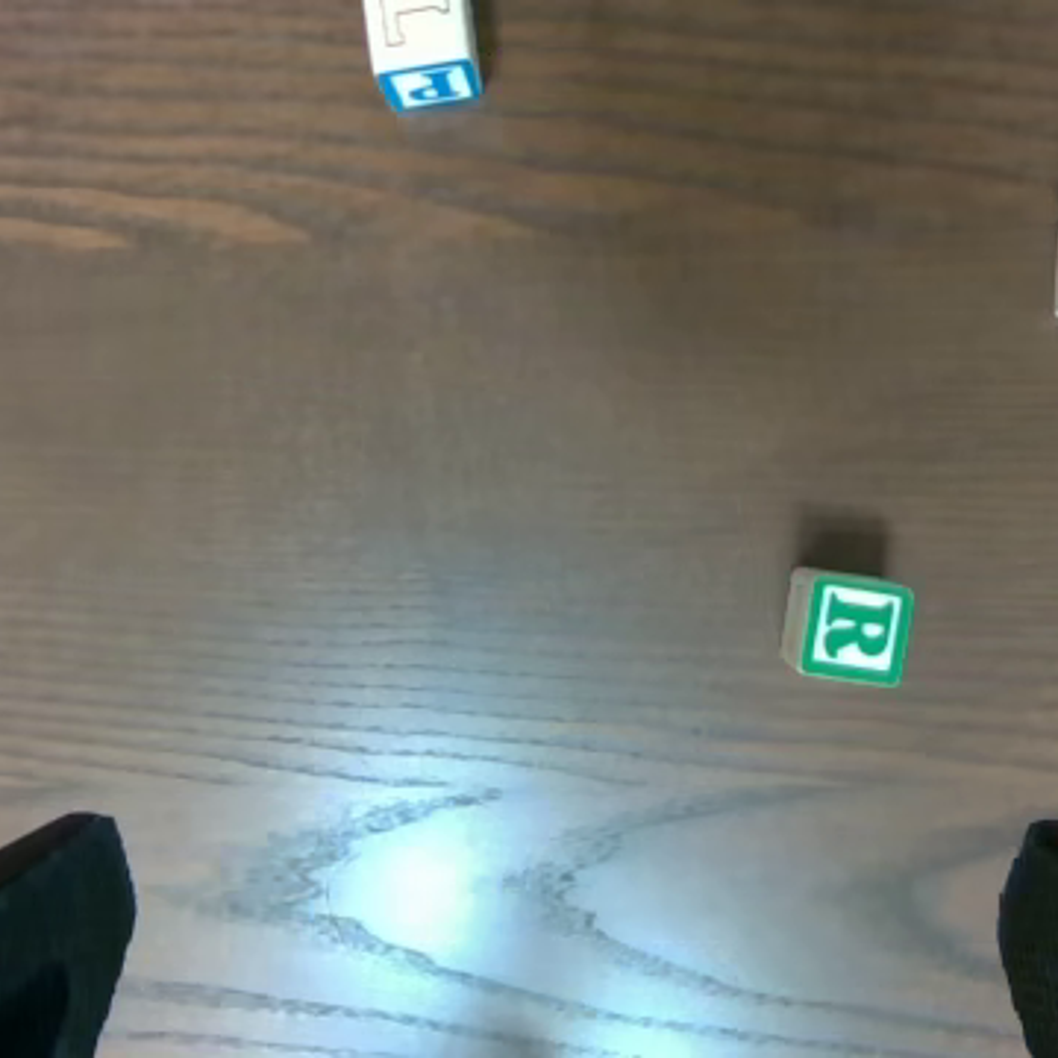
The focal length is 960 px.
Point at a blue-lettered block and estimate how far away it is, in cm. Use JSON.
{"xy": [415, 57], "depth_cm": 28.0}
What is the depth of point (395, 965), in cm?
32.1
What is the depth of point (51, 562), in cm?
32.2
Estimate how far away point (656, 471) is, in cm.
31.1
